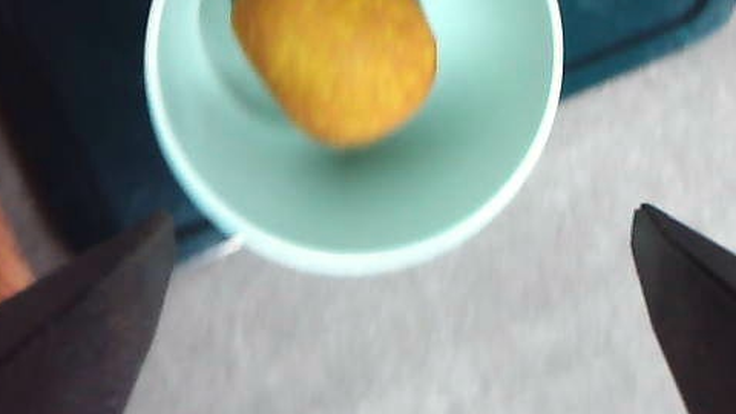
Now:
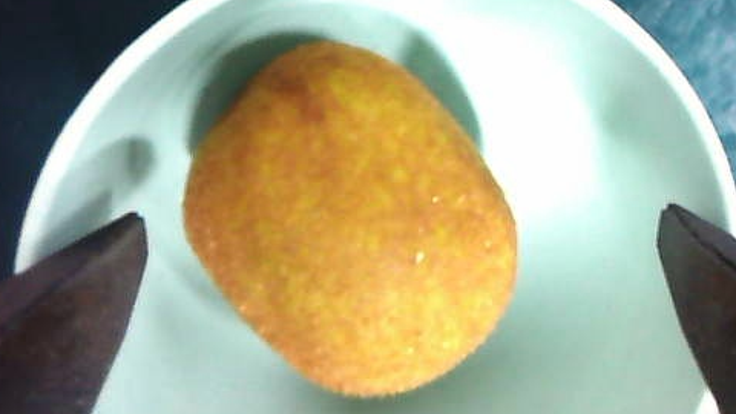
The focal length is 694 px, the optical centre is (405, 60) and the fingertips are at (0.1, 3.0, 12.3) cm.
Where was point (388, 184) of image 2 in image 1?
out of view
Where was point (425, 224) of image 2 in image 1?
[380, 24]
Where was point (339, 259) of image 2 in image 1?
[329, 40]
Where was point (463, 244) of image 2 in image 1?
[403, 39]
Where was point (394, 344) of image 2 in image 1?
[361, 98]
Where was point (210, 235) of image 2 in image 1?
[253, 26]
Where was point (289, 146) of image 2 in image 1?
out of view
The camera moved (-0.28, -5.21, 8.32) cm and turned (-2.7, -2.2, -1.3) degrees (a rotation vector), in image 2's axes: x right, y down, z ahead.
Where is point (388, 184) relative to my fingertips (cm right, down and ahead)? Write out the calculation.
In image 1: out of view, so can't triangulate
Depth ≈ 12.8 cm
Right of the camera = (x - centre x) * depth / focal length = (388 - 405) * 12.8 / 694 = -0.3 cm
Down from the camera = (y - centre y) * depth / focal length = (184 - 60) * 12.8 / 694 = 2.3 cm
Offset = (right, down, depth) - fingertips = (-0.3, 2.3, 12.8) - (0.1, 3.0, 12.3) = (-0.4, -0.7, 0.5) cm
Between the fingers? maybe
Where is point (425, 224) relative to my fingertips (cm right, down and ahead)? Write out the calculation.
In image 1: (380, 24)
Lens distortion: small
Without the rotation = (380, 24) rotated by (2.7, 2.2, 1.3) degrees = (408, -9)
Disparity in y = -9 - 224 = -233 px
Pixels from centre = -9 - 60 = -69 px
Depth = (focal length * move down - pixels from centre * move ahead) / disparity = (694 * (-5.21) - (-69) * 8.32) / (-233) = (-3615.74 - (-574.08)) / (-233) = -3041.66 / (-233) = 13.1 cm
Right of the camera = (x - centre x) * depth / focal length = (425 - 405) * 13.1 / 694 = 0.4 cm
Down from the camera = (y - centre y) * depth / focal length = (224 - 60) * 13.1 / 694 = 3.1 cm
Offset = (right, down, depth) - fingertips = (0.4, 3.1, 13.1) - (0.1, 3.0, 12.3) = (0.3, 0.1, 0.8) cm
Between the fingers? maybe
